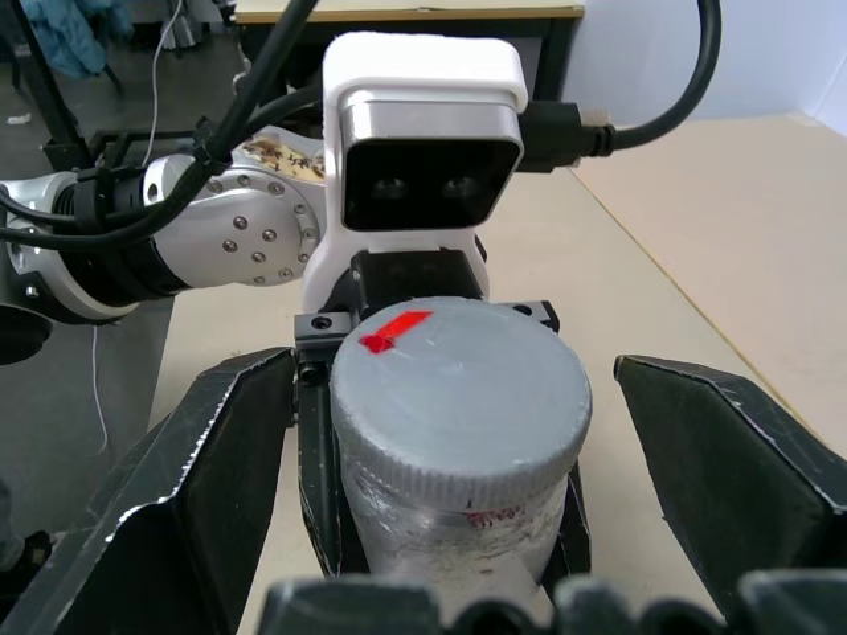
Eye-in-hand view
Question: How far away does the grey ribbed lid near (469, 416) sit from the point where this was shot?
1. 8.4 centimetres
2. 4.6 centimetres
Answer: 1.

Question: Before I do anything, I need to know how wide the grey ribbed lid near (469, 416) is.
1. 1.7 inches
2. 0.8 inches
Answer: 1.

